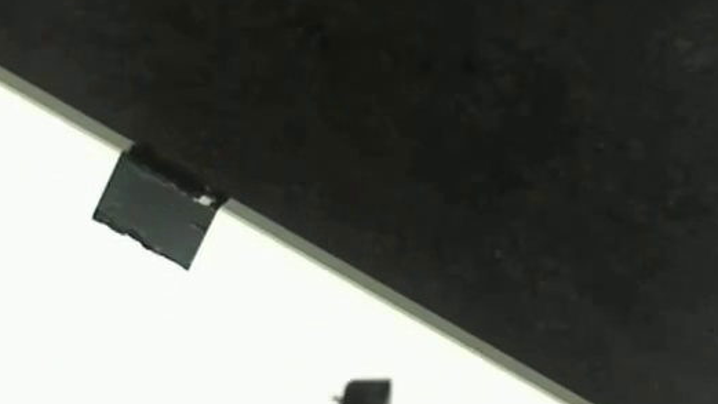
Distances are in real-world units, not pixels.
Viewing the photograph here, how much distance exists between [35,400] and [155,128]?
2.854 ft

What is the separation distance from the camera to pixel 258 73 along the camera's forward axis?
1307mm

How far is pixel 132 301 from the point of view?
1.604ft

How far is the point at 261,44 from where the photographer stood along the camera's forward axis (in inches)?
51.29

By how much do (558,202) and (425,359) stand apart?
31.75 inches

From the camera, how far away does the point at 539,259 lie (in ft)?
4.11

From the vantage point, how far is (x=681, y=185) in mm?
1208

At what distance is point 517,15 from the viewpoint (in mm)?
1228

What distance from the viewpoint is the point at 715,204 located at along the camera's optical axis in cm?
120.2

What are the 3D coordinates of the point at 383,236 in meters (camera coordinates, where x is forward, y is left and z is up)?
(1.294, -0.033, -0.045)

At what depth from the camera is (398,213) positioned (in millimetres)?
1286

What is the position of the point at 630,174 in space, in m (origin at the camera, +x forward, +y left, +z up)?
(1.219, -0.333, 0.034)

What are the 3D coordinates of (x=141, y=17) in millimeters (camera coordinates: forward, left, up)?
(1334, 270, 230)

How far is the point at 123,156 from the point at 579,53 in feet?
2.76

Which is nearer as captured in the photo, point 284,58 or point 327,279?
point 327,279

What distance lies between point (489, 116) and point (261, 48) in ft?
0.98

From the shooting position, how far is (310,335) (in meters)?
0.48

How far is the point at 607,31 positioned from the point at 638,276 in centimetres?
30.2

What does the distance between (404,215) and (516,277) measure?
162mm
